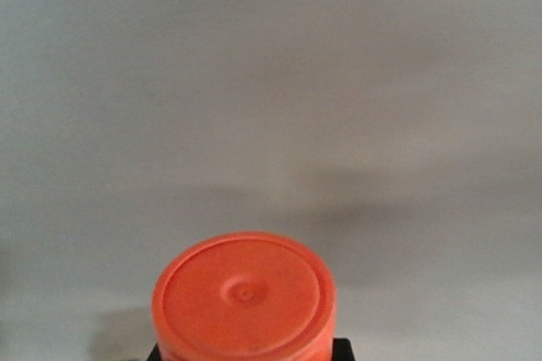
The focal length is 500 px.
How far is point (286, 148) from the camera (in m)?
0.164
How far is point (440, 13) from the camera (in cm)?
13.6
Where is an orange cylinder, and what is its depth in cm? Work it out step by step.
Pixel: (242, 306)
Opposite edges: (162, 355), (330, 355)
Apparent size = 330 - 162 = 168 px
Actual size ~ 4.0 cm
Depth = focal length * actual size / apparent size = 500 * 4.0 / 168 = 11.9 cm
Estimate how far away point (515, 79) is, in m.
0.144
